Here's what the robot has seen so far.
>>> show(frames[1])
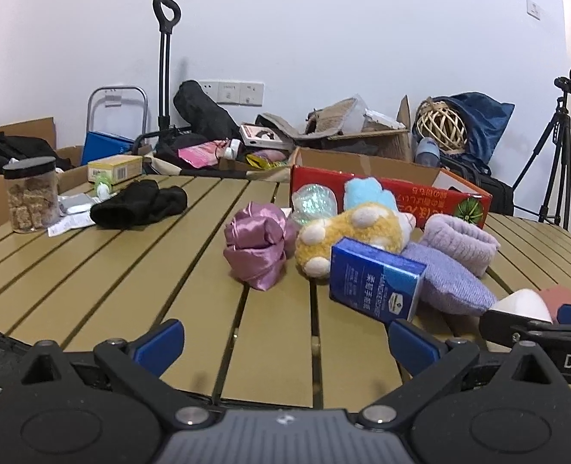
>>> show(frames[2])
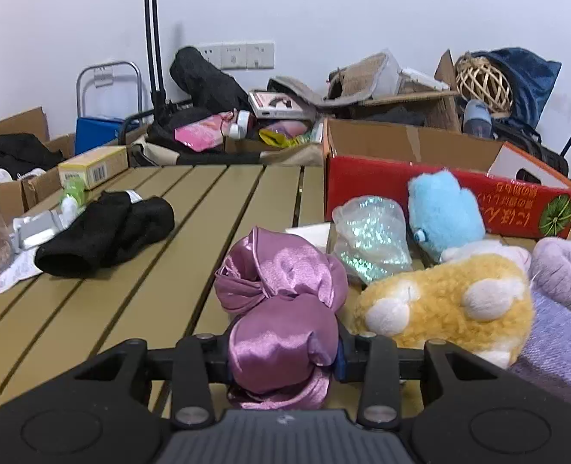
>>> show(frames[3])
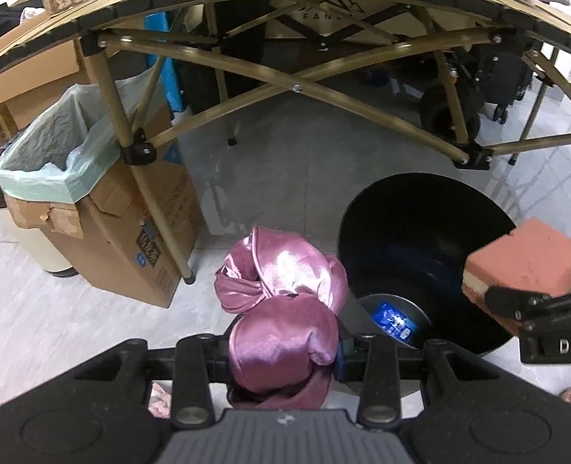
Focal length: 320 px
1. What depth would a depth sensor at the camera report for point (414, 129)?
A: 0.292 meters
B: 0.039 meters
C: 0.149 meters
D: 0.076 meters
A
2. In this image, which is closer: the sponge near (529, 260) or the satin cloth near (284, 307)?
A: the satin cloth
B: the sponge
A
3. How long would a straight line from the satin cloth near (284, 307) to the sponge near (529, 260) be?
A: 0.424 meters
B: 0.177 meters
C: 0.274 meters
B
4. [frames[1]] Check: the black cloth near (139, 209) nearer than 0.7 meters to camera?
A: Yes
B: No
A
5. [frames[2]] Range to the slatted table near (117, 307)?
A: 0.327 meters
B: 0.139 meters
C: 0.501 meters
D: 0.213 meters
D
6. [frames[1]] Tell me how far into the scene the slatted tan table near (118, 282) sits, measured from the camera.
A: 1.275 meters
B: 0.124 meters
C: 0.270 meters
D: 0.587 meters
C
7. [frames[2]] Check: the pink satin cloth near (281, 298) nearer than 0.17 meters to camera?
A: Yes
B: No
A
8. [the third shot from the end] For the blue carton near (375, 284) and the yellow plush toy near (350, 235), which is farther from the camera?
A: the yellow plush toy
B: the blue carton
A
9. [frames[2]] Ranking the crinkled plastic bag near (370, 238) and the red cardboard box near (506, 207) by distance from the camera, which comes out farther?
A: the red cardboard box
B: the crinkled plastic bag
A
